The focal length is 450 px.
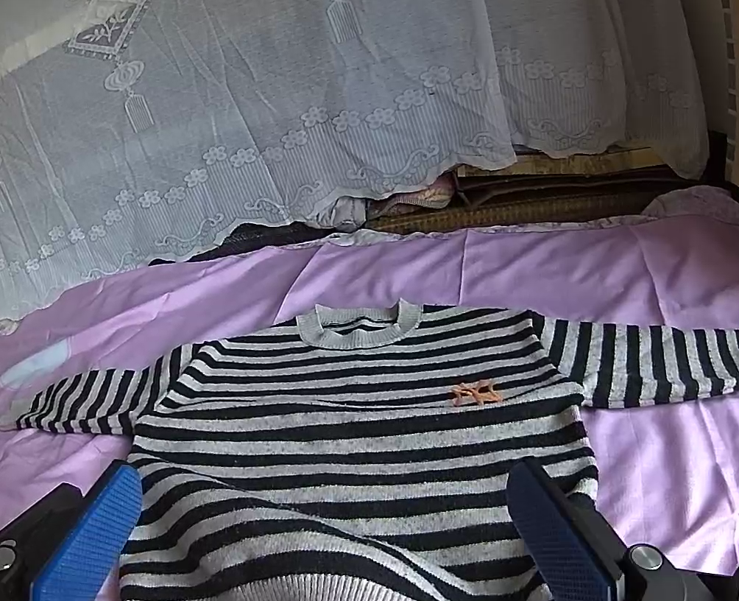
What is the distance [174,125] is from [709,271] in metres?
0.97

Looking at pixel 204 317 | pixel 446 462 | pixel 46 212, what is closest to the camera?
pixel 446 462

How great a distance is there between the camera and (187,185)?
882mm

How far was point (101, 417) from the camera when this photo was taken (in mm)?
454

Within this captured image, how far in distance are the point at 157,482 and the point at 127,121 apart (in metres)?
0.78

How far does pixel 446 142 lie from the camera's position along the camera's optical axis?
0.75 m

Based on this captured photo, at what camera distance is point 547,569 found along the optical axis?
87mm

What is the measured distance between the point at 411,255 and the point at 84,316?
2.055ft

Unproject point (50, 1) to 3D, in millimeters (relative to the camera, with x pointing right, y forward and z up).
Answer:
(-696, 672, 712)

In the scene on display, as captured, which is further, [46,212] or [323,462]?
[46,212]

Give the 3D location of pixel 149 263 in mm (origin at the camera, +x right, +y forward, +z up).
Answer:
(-507, 965, 93)

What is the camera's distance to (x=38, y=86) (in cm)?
75.6

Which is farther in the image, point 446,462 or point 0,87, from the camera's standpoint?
point 0,87

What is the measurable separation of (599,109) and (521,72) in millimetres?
156

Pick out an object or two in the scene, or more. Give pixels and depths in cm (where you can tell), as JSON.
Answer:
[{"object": "purple bedspread", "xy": [729, 497]}, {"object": "small black-and-grey striped sweater", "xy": [361, 475], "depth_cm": 34.6}]

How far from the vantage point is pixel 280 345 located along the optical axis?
21.80 inches

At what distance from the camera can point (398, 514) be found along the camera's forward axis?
30.8cm

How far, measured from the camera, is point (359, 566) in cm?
22.4
